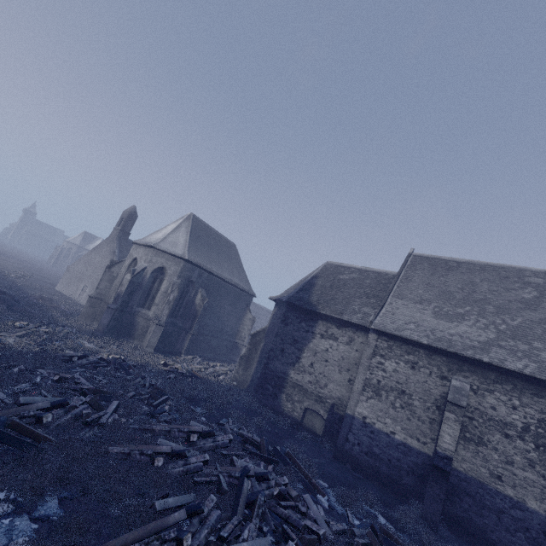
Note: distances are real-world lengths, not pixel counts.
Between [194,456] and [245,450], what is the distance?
263 centimetres

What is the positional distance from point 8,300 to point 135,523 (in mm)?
19237

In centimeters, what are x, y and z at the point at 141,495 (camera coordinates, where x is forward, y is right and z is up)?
(655, -316, -533)

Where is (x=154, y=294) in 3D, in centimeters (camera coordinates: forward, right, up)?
(2172, -940, -173)

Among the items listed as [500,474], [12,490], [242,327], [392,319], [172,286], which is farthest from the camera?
[242,327]

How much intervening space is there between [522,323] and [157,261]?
22975mm

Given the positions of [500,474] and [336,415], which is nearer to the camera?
[500,474]

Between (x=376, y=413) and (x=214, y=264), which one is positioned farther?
(x=214, y=264)

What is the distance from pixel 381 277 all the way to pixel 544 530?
13.3 meters

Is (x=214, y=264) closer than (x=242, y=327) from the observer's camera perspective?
Yes

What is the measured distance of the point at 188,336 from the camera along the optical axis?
22422 millimetres

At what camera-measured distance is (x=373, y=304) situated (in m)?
17.0

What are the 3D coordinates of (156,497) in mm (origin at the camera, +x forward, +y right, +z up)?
(6145, -2621, -5060)

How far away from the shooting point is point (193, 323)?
74.9 feet

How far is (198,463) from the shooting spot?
787cm

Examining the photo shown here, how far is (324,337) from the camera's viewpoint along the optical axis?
17.1 meters

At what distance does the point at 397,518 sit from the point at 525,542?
4509 mm

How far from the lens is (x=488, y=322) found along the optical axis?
1366 centimetres

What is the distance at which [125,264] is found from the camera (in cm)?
2242

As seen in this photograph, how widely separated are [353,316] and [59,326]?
17.8 m

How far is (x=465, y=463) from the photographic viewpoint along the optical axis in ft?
37.3

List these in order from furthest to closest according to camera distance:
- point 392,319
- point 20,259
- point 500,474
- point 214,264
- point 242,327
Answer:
1. point 20,259
2. point 242,327
3. point 214,264
4. point 392,319
5. point 500,474

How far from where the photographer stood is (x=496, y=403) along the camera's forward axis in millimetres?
11570
